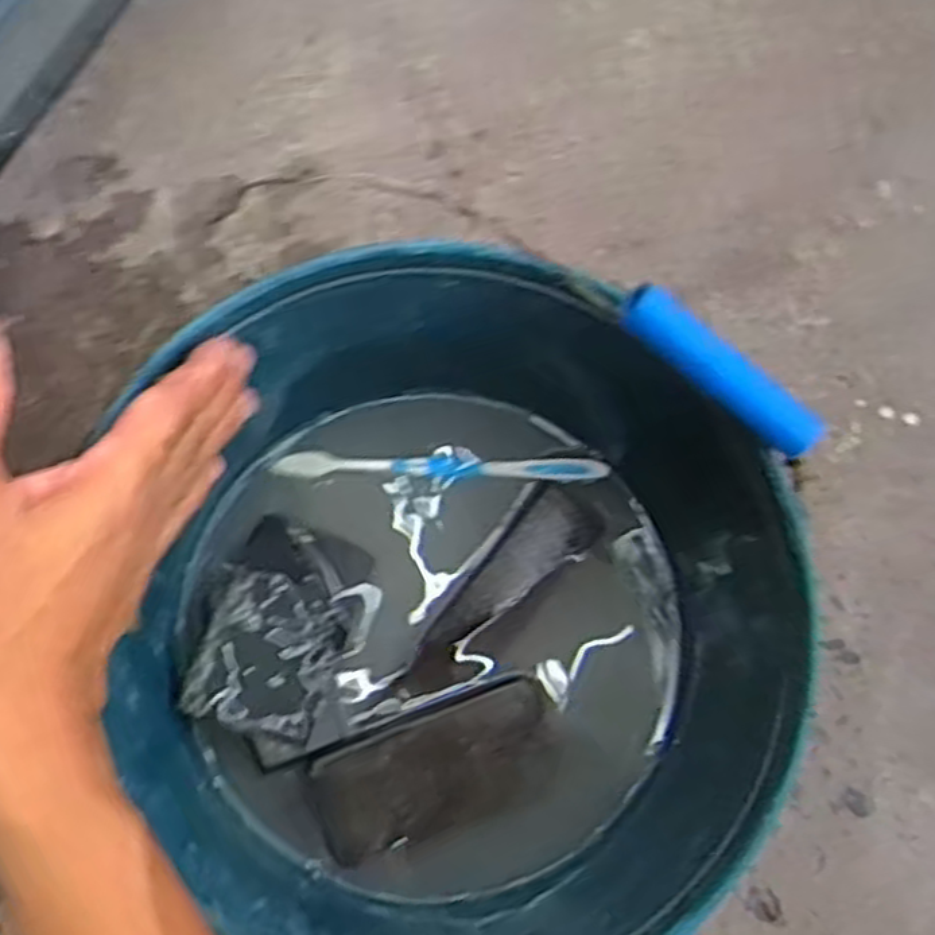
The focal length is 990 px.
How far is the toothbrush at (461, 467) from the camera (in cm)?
55.2
